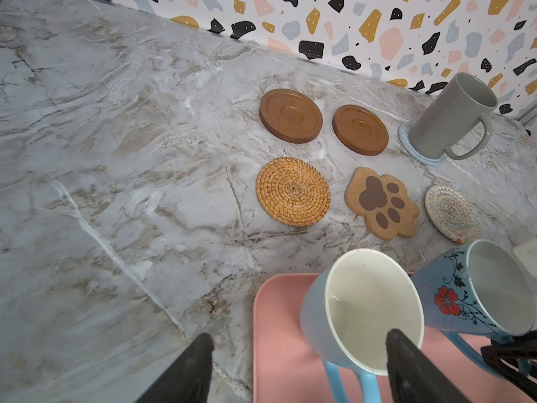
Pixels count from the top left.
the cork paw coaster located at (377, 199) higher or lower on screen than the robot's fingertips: higher
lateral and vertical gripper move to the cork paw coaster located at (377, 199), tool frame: right 12.2 cm, down 5.9 cm
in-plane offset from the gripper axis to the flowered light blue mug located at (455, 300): right 14.4 cm, down 7.6 cm
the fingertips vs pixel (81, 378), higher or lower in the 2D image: higher
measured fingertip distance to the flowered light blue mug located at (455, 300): 18.8 cm
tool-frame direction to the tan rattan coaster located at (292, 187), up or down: down
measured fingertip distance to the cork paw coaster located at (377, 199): 29.8 cm
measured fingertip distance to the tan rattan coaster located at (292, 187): 24.3 cm
